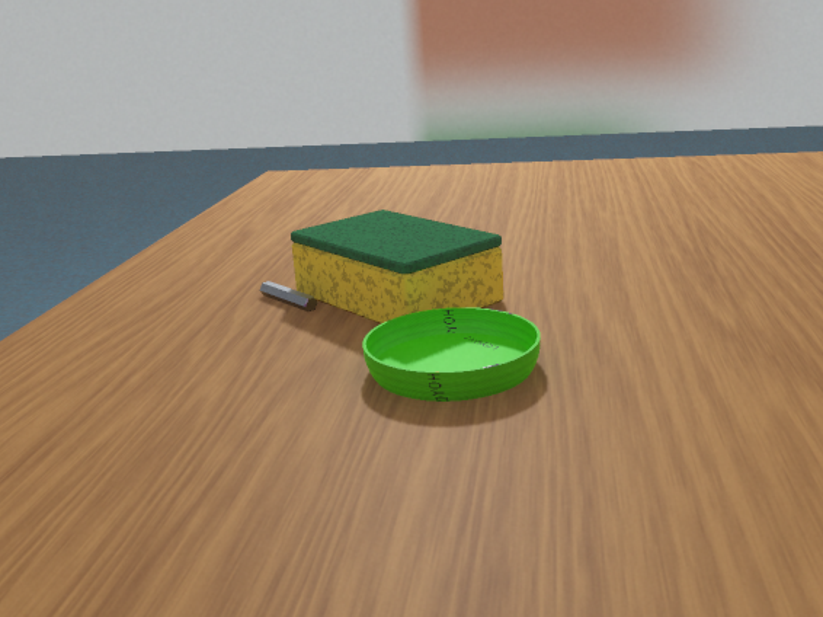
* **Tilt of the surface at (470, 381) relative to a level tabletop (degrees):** 81
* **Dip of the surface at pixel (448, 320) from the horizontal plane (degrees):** 80
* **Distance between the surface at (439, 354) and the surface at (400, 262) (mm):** 54
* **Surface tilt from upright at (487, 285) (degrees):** 0
